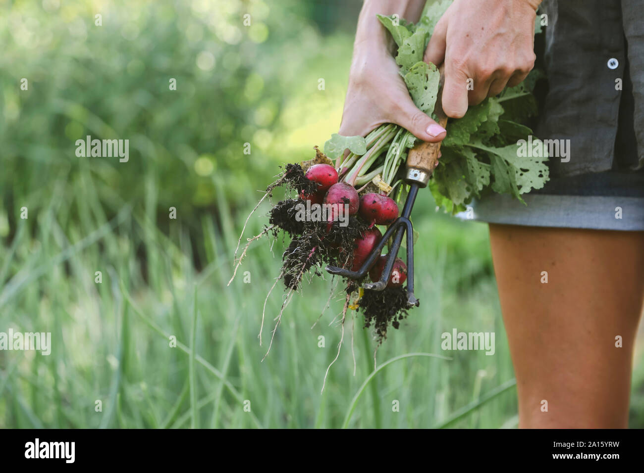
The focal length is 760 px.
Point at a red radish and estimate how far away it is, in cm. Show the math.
Location: (364, 246)
Endpoints: (351, 269), (376, 228)
Span in pixels = sqrt((376 - 351)**2 + (269 - 228)**2) = 48 px
True span ~ 4.9 cm
Distance = focal length * true span / span in pixels = 760 * 4.9 / 48 = 77.6 cm
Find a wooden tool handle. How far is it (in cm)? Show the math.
Location: (425, 150)
Endpoints: (415, 183), (441, 71)
Span in pixels = sqrt((441 - 415)**2 + (183 - 71)**2) = 115 px
True span ~ 12.1 cm
Distance = focal length * true span / span in pixels = 760 * 12.1 / 115 = 80.0 cm
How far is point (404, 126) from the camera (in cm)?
79.8
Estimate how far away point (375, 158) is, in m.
0.82
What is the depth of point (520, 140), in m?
0.87
